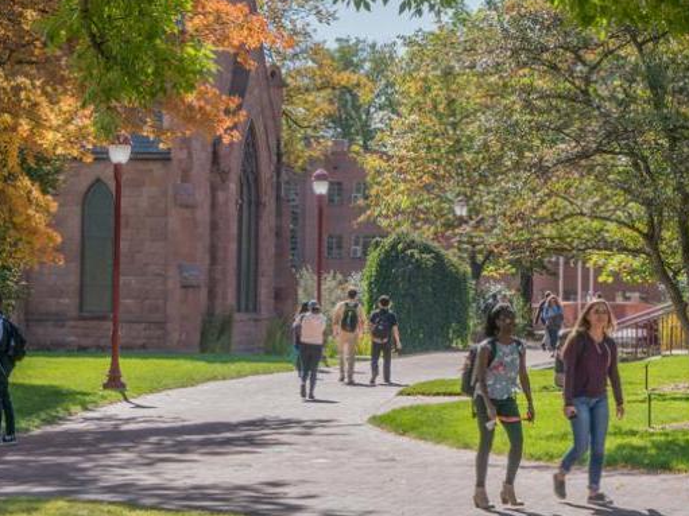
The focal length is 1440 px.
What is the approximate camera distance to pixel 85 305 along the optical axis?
4406 cm

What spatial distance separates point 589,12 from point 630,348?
2896 centimetres

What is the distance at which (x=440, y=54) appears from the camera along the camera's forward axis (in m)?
18.3

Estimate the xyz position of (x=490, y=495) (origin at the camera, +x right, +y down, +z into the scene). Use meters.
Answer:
(1.32, 2.16, 13.14)

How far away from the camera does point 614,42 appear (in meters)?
17.7

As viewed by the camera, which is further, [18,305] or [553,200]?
[18,305]

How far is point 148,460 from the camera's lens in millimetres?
16066

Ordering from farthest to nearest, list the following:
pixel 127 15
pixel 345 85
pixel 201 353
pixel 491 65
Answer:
pixel 345 85 → pixel 201 353 → pixel 491 65 → pixel 127 15

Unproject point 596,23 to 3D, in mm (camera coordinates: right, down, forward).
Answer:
(2047, -1905, 11776)

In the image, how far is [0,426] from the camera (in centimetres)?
1789

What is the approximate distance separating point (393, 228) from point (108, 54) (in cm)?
3503

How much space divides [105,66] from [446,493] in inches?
194

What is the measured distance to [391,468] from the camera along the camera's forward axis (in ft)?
49.9

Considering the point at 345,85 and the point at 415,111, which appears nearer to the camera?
the point at 415,111

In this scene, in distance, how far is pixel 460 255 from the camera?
48736mm

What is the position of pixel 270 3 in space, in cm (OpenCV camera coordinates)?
(-261, -895, 5082)

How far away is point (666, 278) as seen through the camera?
752 inches

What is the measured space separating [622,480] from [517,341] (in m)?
2.67

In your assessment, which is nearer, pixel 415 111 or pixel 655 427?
pixel 655 427

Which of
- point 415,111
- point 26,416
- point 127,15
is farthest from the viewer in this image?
point 415,111

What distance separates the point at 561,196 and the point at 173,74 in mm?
7618

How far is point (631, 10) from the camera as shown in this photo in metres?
11.5

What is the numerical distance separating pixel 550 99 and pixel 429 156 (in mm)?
6507
